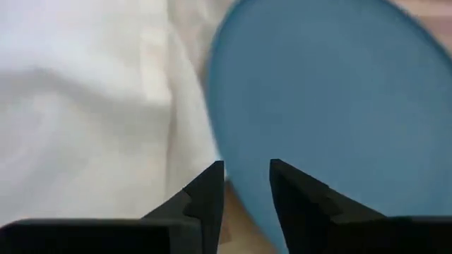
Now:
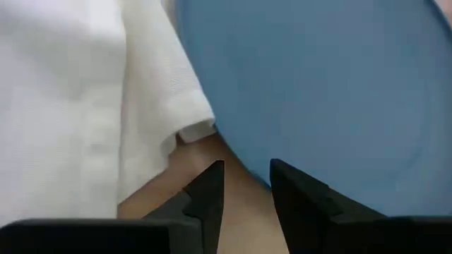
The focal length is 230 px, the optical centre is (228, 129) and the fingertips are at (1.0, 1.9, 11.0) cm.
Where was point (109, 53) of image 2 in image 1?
[156, 118]
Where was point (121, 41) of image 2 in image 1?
[167, 104]
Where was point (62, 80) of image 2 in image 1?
[122, 140]
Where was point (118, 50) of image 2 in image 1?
[164, 112]
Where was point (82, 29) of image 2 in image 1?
[140, 96]
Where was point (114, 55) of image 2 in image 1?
[161, 117]
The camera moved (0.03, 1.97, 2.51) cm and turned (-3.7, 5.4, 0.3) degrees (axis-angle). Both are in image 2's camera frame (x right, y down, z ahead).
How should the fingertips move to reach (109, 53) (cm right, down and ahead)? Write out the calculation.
Same point in image 1: (156, 118)
Lens distortion: small
Corrected for the turn = (156, 118) rotated by (3.7, -5.4, -0.3) degrees = (131, 103)
Disparity in y = 103 - 53 = 50 px
Pixels from centre = 103 - 129 = -26 px
Depth = (focal length * move down - pixels from centre * move ahead) / disparity = (230 * 1.97 - (-26) * 2.51) / 50 = (453.1 - (-65.26)) / 50 = 518.36 / 50 = 10.4 cm
Right of the camera = (x - centre x) * depth / focal length = (109 - 228) * 10.4 / 230 = -5.4 cm
Down from the camera = (y - centre y) * depth / focal length = (53 - 129) * 10.4 / 230 = -3.4 cm
From the fingertips = (right, down, depth) - fingertips = (-5.4, -3.4, 10.4) - (1.0, 1.9, 11.0) = (-6.4, -5.3, -0.6) cm
Between the fingers? no
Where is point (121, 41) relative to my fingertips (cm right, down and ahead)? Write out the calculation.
Same point in image 1: (167, 104)
Lens distortion: small
Corrected for the turn = (167, 104) rotated by (3.7, -5.4, -0.3) degrees = (142, 88)
Disparity in y = 88 - 41 = 47 px
Pixels from centre = 88 - 129 = -41 px
Depth = (focal length * move down - pixels from centre * move ahead) / disparity = (230 * 1.97 - (-41) * 2.51) / 47 = (453.1 - (-102.91)) / 47 = 556.01 / 47 = 11.8 cm
Right of the camera = (x - centre x) * depth / focal length = (121 - 228) * 11.8 / 230 = -5.5 cm
Down from the camera = (y - centre y) * depth / focal length = (41 - 129) * 11.8 / 230 = -4.5 cm
From the fingertips = (right, down, depth) - fingertips = (-5.5, -4.5, 11.8) - (1.0, 1.9, 11.0) = (-6.5, -6.4, 0.8) cm
Between the fingers? no
